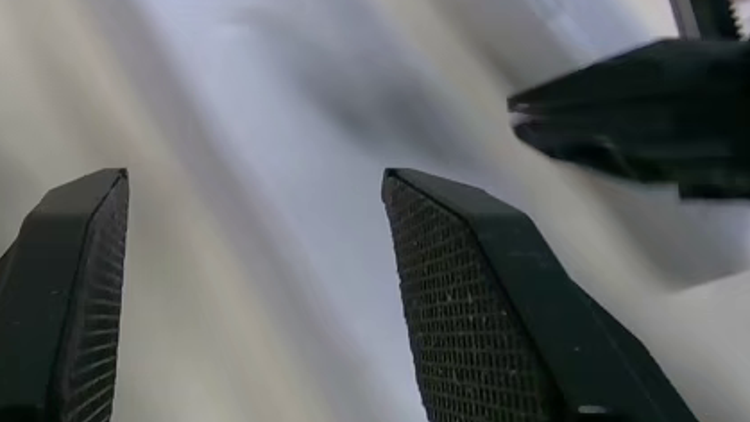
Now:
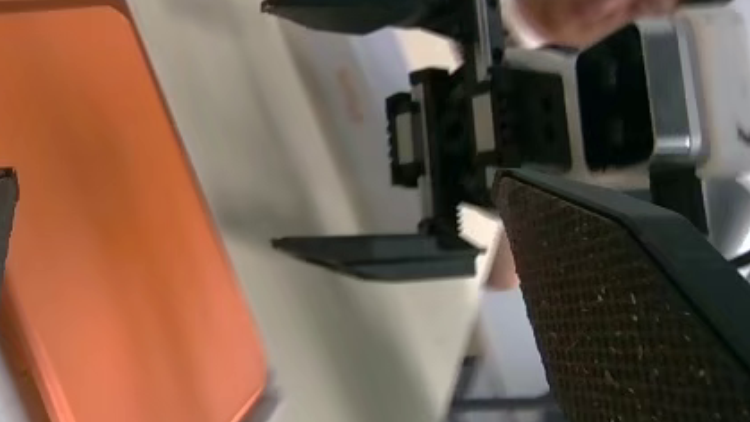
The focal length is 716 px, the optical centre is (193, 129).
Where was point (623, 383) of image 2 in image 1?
on the gripper
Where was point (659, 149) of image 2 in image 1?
out of view
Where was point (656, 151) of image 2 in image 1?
out of view
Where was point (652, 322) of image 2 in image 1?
on the gripper
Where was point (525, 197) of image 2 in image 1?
on the gripper
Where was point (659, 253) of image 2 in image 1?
on the gripper
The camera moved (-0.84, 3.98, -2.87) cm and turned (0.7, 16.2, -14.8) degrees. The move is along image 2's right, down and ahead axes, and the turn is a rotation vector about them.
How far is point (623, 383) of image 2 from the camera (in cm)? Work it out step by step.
Match in image 1: it moves with the camera, so can't triangulate
Depth by eye ≈ 7.2 cm
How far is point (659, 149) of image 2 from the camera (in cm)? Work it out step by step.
Match in image 1: out of view, so can't triangulate
Depth by eye ≈ 19.2 cm
